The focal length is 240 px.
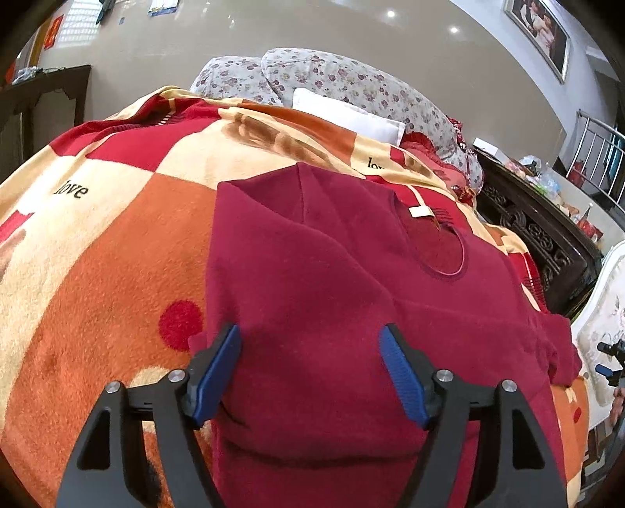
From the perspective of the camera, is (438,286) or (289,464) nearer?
(289,464)

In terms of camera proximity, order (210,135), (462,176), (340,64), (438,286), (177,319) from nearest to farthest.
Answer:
1. (177,319)
2. (438,286)
3. (210,135)
4. (340,64)
5. (462,176)

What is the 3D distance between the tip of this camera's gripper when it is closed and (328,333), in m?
0.011

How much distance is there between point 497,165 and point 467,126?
12.50 inches

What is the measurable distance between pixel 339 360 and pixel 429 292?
123 mm

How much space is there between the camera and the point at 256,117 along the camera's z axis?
324mm

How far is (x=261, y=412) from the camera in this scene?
3.84 inches

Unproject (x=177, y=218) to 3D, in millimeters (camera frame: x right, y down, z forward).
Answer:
(-104, -34, 162)

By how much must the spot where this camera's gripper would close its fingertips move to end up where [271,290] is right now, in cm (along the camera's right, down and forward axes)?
(-2.1, -2.0, -0.6)

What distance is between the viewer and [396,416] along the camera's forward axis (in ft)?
0.365

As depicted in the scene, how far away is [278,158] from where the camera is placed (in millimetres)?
238

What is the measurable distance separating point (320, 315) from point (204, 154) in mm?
195

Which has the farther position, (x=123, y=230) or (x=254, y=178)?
(x=254, y=178)

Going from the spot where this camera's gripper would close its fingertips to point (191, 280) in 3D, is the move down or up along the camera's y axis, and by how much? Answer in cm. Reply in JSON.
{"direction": "up", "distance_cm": 2.3}

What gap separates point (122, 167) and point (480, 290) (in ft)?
1.295

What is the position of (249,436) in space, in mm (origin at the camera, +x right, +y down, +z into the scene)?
(-30, 82, 89)

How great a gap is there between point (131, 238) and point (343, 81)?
2.920ft

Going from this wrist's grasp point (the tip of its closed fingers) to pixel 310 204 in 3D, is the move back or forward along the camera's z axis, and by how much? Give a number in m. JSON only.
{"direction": "forward", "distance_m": 0.061}

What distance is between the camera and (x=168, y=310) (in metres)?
0.123

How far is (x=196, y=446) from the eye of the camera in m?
0.045

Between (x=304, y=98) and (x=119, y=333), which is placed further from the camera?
(x=304, y=98)

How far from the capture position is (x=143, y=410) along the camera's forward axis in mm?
54

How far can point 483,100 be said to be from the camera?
918 mm

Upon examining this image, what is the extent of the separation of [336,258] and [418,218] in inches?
6.13

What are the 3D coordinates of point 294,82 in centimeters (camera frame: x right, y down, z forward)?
(-6.0, -64.1, 67.6)

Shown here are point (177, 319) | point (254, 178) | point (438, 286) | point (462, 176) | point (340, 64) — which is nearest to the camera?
point (177, 319)

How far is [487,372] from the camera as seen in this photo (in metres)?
0.153
